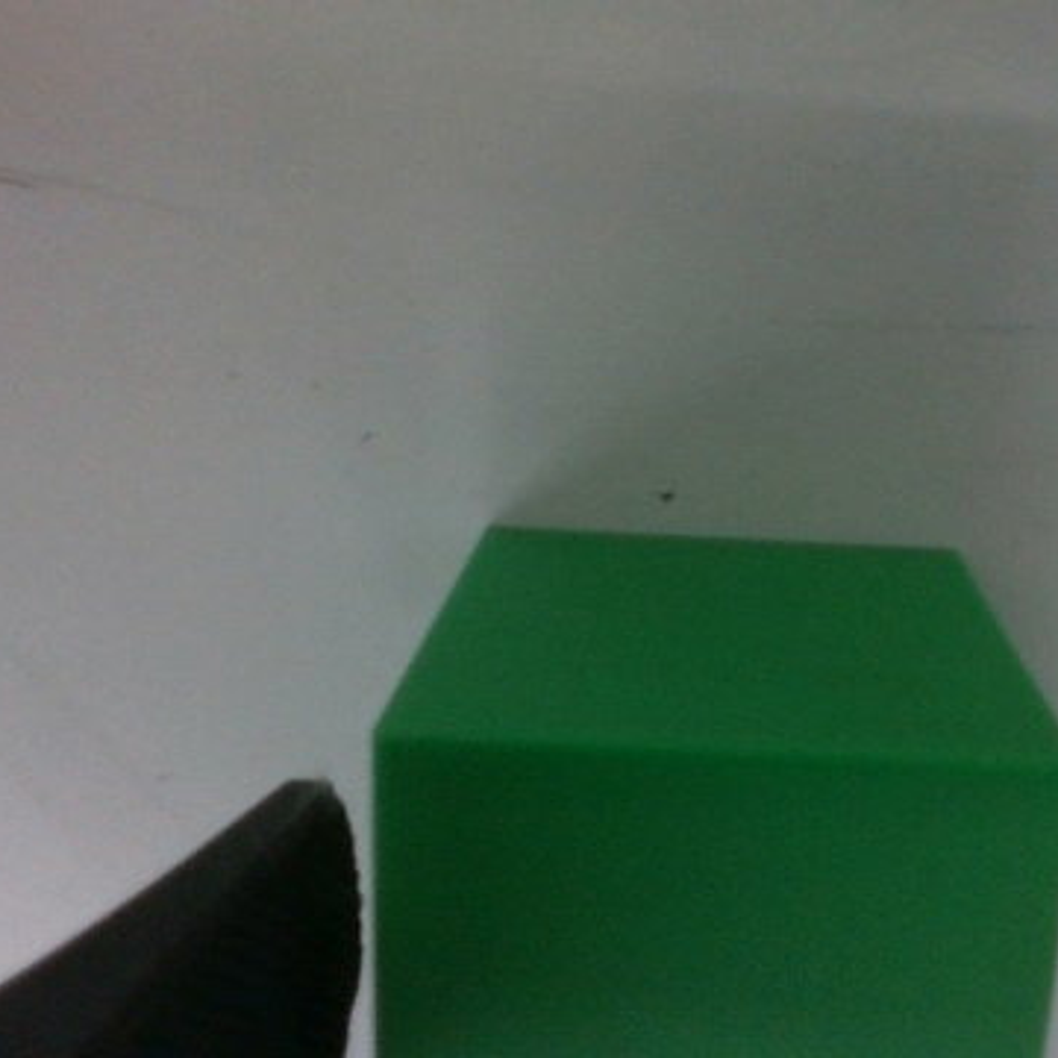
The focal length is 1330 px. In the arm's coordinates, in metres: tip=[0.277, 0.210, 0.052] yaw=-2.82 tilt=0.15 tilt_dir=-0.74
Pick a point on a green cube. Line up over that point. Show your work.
Green cube: pixel (733, 768)
Going straight down, the gripper lands at: (765, 881)
Gap right in the picture ≈ -0.003 m
Gap up in the picture ≈ 0.015 m
Picture right, in the arm's axes = (cos(yaw), sin(yaw)) = (cos(-2.82), sin(-2.82)) = (-0.949, -0.316)
Picture up, in the arm's axes = (-sin(yaw), cos(yaw)) = (0.316, -0.949)
Move = gap right × picture right + gap up × picture up = -0.003 × (-0.949, -0.316) + 0.015 × (0.316, -0.949) = (0.008, -0.013) m
Target = tip + move = (0.277, 0.210) + (0.008, -0.013) = (0.285, 0.197) m
Length of the move = √(0.008² + (-0.013)²) = 0.015 m
Lined up already (within 0.02 m)? 0.015 < 0.02, so yes
